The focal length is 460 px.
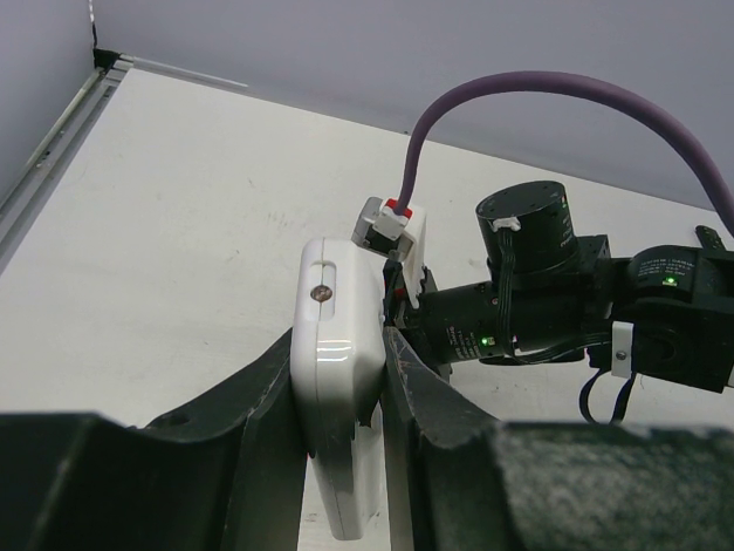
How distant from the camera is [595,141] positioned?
0.789 m

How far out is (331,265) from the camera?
0.116 meters

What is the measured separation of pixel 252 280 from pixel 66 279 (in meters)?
0.167

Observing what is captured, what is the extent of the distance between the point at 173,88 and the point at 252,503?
687 millimetres

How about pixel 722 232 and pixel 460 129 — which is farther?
pixel 722 232

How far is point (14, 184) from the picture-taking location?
0.482 meters

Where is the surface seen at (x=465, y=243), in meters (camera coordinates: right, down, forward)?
(0.128, -0.042, 0.604)

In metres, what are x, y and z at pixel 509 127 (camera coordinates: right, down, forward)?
(0.238, -0.246, 0.769)

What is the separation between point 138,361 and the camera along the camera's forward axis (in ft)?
1.260

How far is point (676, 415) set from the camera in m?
0.517

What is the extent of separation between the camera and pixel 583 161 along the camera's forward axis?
0.822m

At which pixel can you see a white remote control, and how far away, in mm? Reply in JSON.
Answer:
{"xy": [336, 306], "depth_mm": 107}

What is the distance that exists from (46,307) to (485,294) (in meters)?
0.366

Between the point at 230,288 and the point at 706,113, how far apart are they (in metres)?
0.800

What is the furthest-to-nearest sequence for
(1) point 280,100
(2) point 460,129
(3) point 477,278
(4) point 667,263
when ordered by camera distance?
1. (2) point 460,129
2. (1) point 280,100
3. (3) point 477,278
4. (4) point 667,263

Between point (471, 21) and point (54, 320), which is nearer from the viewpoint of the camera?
point (54, 320)

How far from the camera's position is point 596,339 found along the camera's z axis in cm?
27.5

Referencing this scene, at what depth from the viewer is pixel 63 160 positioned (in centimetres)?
51.4
